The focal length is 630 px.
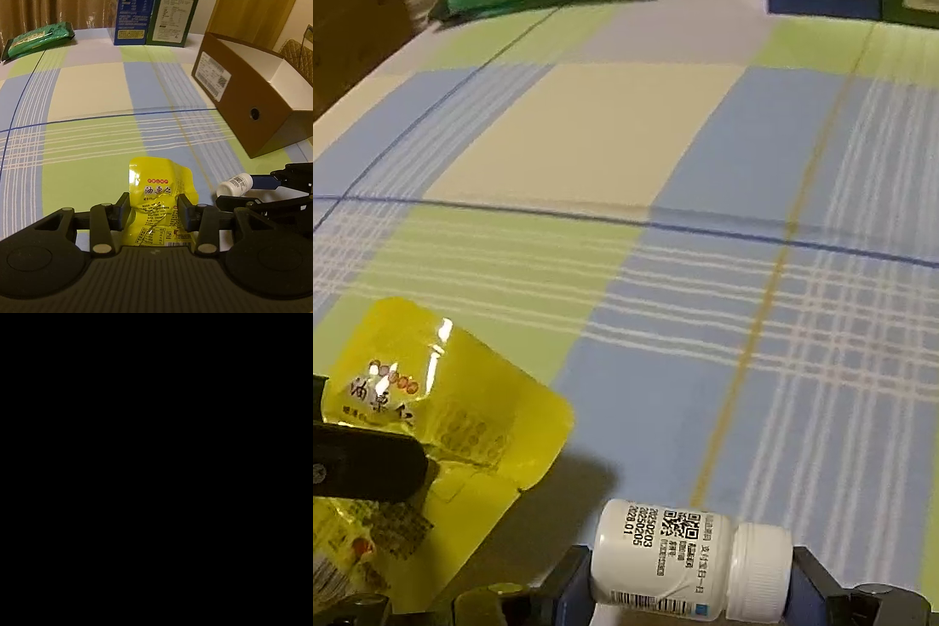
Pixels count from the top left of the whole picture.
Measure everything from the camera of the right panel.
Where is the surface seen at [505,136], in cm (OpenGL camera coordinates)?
(-7.8, 11.4, -39.3)

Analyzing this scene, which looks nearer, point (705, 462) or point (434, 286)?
point (705, 462)

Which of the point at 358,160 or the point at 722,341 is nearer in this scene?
the point at 722,341

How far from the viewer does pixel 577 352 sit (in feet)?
0.837

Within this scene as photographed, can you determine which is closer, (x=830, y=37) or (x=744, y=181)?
(x=744, y=181)

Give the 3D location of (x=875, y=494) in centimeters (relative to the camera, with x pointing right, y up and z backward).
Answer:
(7.9, -5.7, -18.7)

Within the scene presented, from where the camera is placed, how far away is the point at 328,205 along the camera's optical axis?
0.388 metres

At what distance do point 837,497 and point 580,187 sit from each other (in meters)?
0.214

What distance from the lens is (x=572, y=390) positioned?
0.790ft

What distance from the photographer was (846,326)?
0.785 feet

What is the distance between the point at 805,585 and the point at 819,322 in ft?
0.480

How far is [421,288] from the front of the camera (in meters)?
0.306

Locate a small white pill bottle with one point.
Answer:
[690, 559]

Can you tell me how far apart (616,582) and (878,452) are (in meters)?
0.113

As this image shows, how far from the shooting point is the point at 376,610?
8.3 centimetres

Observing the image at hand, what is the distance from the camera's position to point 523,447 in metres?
0.184

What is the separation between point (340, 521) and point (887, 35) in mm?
459

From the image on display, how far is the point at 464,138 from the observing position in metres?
0.403
